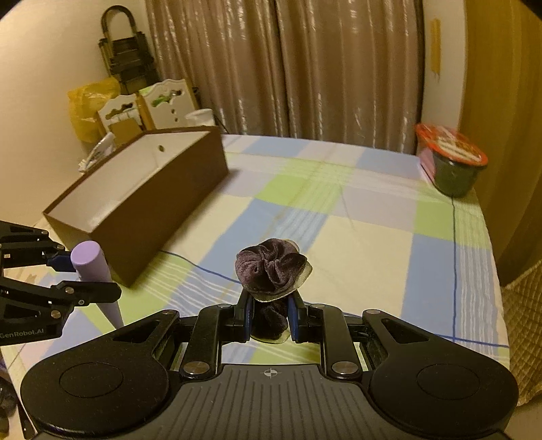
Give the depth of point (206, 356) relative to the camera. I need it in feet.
0.2 feet.
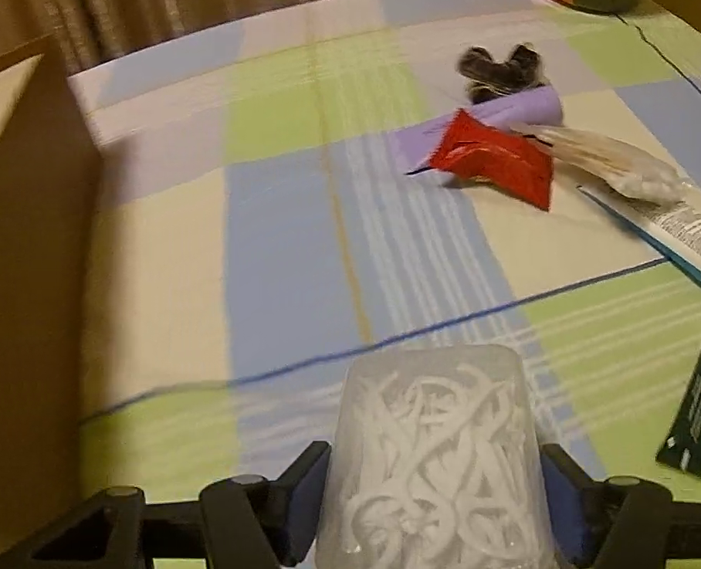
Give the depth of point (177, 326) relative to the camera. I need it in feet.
1.0 feet.
